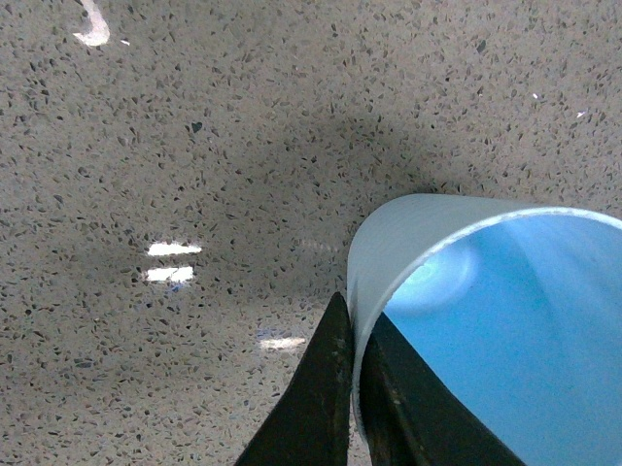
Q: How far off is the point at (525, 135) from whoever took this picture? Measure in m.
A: 0.168
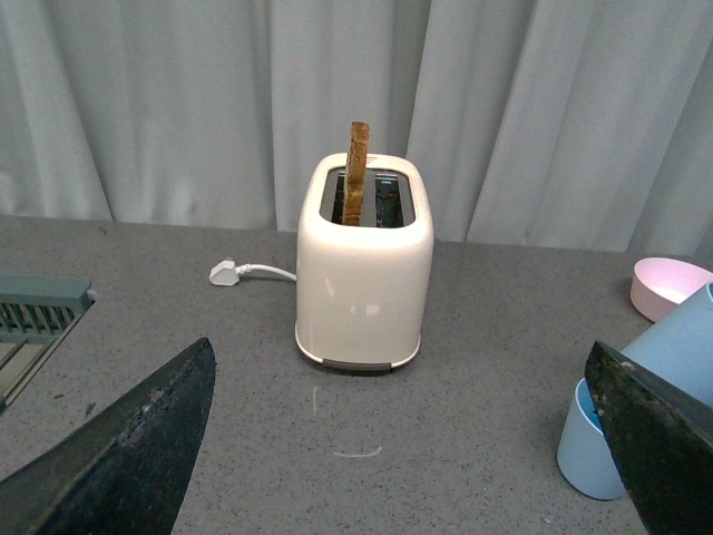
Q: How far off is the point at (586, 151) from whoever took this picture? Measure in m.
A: 0.631
